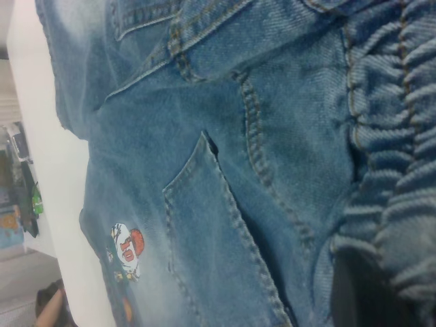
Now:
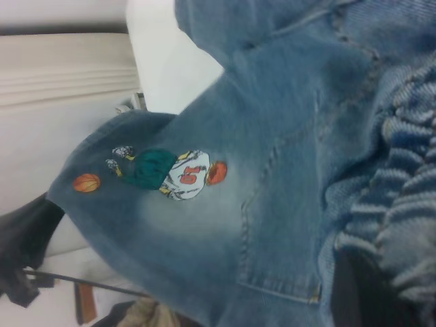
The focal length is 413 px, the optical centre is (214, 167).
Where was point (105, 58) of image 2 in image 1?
out of view
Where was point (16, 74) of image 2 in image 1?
out of view
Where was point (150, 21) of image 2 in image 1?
[31, 65]
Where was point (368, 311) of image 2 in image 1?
on the gripper
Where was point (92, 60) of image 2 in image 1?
out of view
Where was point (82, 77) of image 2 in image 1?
out of view
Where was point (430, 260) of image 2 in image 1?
on the gripper
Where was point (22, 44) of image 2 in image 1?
out of view
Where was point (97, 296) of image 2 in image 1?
out of view
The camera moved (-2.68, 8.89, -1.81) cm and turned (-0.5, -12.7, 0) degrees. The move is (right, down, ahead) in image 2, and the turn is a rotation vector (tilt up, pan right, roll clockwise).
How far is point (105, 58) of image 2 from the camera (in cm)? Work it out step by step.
Match in image 1: out of view, so can't triangulate
Depth by eye ≈ 106.3 cm
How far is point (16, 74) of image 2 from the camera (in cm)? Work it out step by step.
Match in image 1: out of view, so can't triangulate
Depth by eye ≈ 98.5 cm
